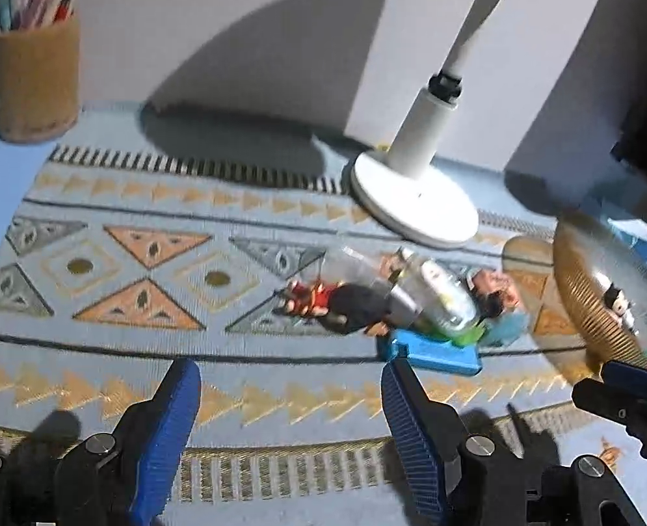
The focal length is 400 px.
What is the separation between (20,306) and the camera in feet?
0.652

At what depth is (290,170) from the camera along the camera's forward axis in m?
0.406

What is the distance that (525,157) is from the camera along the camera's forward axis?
55.5 cm

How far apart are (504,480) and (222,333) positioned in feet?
0.683

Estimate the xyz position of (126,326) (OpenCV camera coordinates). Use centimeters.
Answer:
(-12.1, 3.9, 22.3)

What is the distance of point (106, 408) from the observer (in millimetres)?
183

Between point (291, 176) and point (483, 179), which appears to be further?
point (483, 179)

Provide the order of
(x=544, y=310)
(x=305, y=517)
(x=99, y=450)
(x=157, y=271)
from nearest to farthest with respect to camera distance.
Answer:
(x=99, y=450) → (x=305, y=517) → (x=157, y=271) → (x=544, y=310)

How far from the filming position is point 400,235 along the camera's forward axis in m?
0.391

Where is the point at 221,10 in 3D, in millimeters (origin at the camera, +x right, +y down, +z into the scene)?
(-99, -260, 339)

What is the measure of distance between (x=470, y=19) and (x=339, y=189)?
230 mm

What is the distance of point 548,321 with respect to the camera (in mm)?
385

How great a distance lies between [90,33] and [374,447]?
45.7cm

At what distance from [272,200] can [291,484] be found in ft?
0.808

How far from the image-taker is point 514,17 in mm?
385

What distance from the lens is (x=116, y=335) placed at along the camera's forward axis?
0.216 m

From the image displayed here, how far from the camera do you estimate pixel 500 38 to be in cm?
40.8

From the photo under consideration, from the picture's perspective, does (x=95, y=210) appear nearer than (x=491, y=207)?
Yes

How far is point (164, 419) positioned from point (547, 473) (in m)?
0.089

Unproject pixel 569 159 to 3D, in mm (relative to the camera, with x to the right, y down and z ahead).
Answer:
(423, -173, 570)

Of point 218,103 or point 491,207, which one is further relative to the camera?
point 491,207

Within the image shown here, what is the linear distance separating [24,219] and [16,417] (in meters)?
0.163

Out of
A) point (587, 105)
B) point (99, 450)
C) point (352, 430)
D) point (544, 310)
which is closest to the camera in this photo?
point (99, 450)
